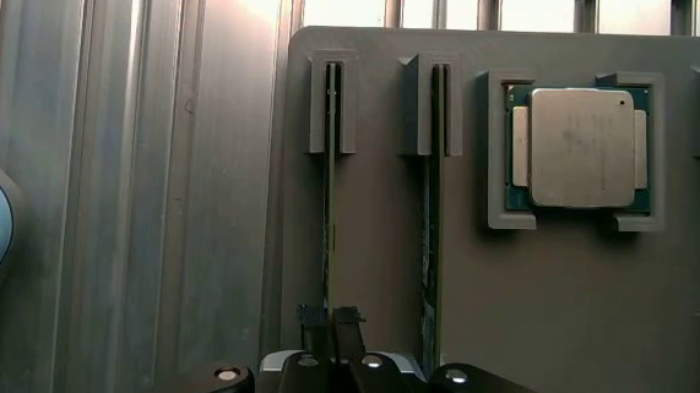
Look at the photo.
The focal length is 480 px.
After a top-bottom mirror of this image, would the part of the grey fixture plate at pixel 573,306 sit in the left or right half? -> right
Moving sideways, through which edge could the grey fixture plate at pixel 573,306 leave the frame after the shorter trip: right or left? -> right
